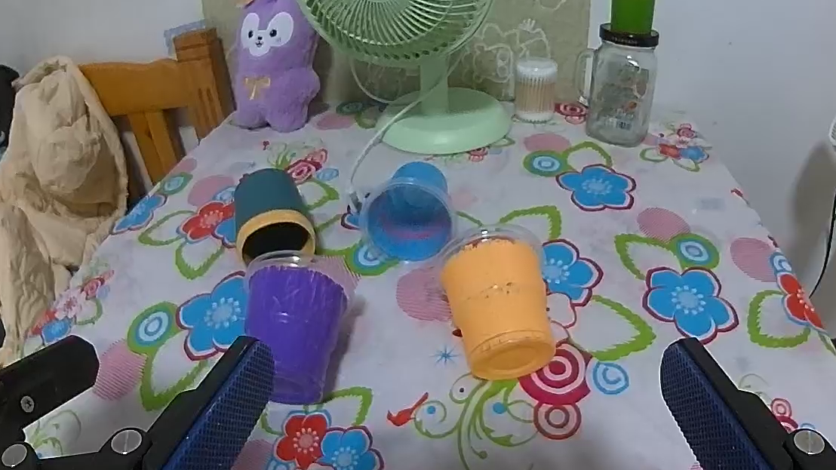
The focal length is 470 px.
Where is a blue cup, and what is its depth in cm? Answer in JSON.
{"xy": [405, 214], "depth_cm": 40.4}
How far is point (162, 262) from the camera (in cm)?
38.2
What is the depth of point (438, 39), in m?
0.45
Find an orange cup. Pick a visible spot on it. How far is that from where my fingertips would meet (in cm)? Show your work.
Where the fingertips would meet: pixel (470, 336), depth ~ 12.9 cm
Orange cup: pixel (493, 283), depth ~ 28.0 cm
Ahead = object depth - fingertip depth = 28.0 - 12.9 = 15.1 cm
Right of the fingertips ~ 1.5 cm
Down from the fingertips ~ 0.9 cm
Straight-line distance = sqrt(ahead**2 + right**2 + down**2) = sqrt(15.1**2 + 1.5**2 + 0.9**2) = 15.2 cm
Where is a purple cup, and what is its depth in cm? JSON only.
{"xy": [296, 306], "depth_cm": 26.3}
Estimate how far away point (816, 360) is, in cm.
27.0
